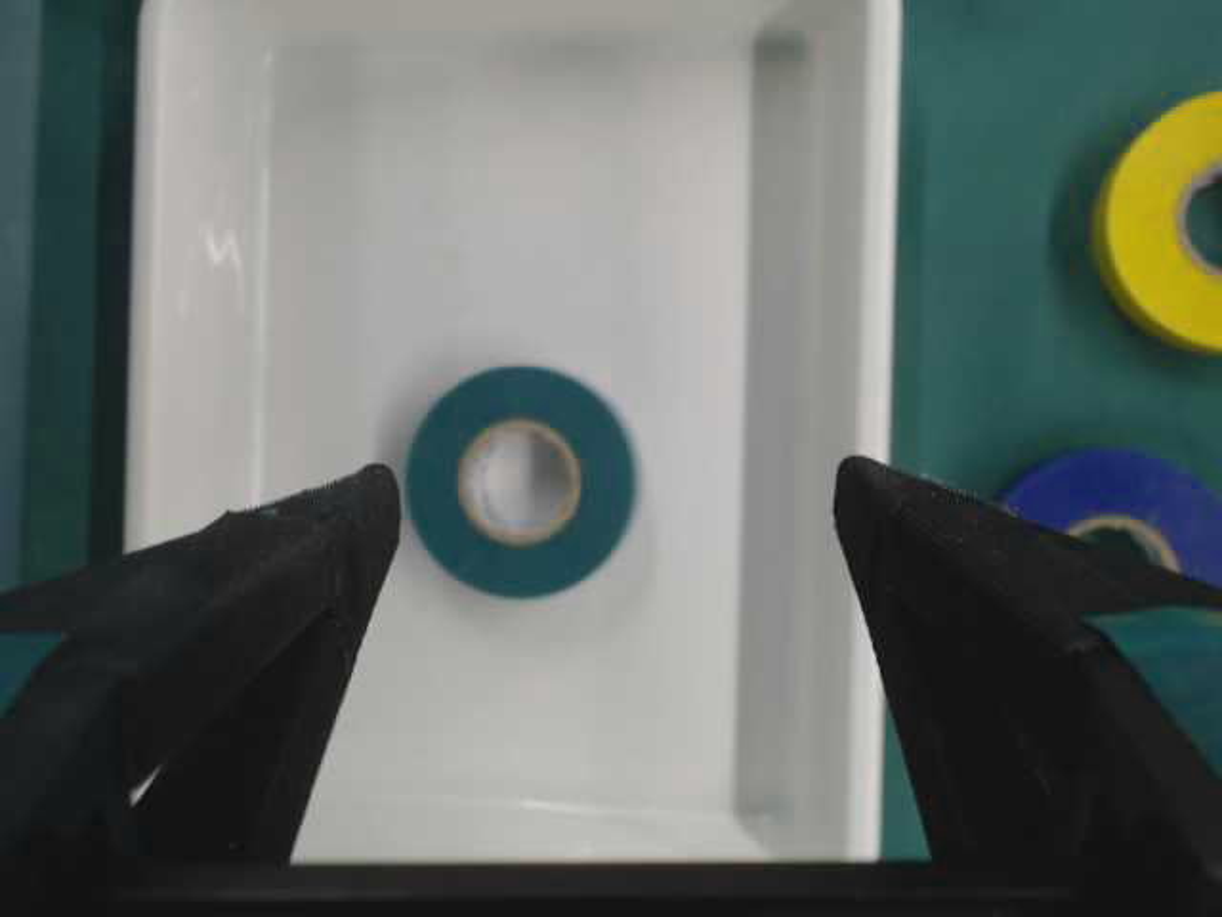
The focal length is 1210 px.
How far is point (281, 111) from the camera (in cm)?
40.4
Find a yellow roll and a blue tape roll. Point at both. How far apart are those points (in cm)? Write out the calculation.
Yellow roll: pixel (1159, 277), depth ≈ 34.8 cm
Blue tape roll: pixel (541, 400), depth ≈ 36.7 cm
Gap across the image ≈ 18.2 cm
Depth gap = 36.7 − 34.8 = 1.9 cm
Distance = √(gap across the image² + depth gap²) = √(18.2² + 1.9²) = 18.3 cm
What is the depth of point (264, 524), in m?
0.132
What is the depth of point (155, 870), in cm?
9.7
